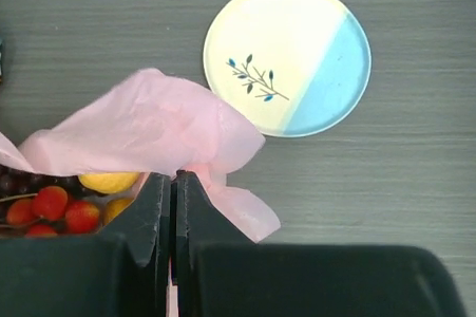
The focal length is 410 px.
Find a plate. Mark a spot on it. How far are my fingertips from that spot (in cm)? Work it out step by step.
Where the fingertips would meet: pixel (176, 181), depth ≈ 14.9 cm
Plate: pixel (286, 52), depth ≈ 52.8 cm
Ahead = object depth - fingertip depth = 52.8 - 14.9 = 37.9 cm
Right of the fingertips ≈ 13.4 cm
Down from the fingertips ≈ -11.9 cm
Distance = √(ahead² + right² + down²) = √(37.9² + 13.4² + (-11.9)²) = 41.9 cm
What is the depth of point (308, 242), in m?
0.484
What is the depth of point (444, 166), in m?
0.492
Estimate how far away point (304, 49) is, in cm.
52.8
